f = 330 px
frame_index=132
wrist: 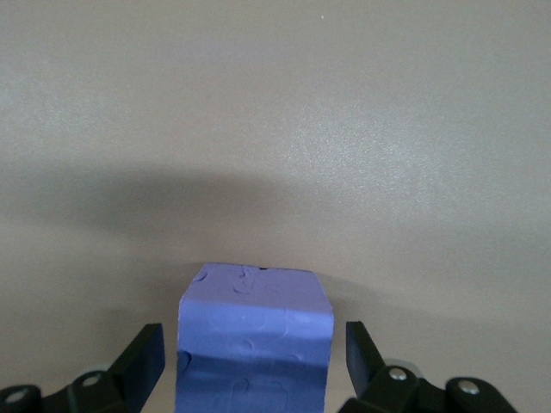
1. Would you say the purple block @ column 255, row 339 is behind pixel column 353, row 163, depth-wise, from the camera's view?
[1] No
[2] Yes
[1]
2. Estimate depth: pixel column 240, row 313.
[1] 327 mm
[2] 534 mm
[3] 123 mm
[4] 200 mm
[3]
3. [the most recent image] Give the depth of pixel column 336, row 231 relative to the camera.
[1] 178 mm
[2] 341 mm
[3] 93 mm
[1]
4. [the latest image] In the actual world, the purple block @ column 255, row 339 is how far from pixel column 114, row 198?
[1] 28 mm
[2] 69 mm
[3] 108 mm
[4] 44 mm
[3]
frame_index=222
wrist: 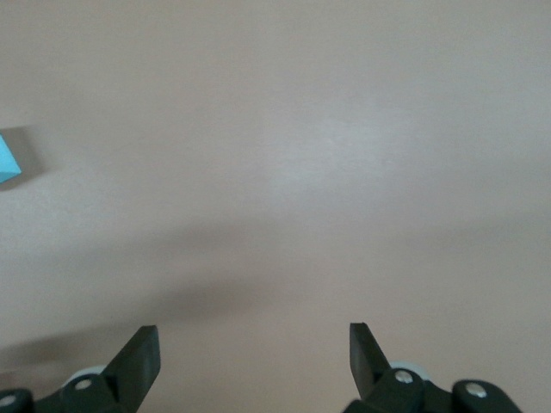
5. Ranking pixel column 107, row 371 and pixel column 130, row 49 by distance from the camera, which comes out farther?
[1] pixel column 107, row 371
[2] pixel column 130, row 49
[2]
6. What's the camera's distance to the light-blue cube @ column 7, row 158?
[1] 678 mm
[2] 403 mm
[2]
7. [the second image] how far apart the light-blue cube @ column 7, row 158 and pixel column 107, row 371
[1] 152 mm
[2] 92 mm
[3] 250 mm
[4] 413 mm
[4]
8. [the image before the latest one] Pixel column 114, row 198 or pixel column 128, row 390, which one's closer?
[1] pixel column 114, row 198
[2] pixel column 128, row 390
[2]
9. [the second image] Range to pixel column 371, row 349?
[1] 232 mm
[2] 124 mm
[2]
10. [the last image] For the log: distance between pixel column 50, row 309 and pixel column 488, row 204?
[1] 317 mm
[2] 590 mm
[2]
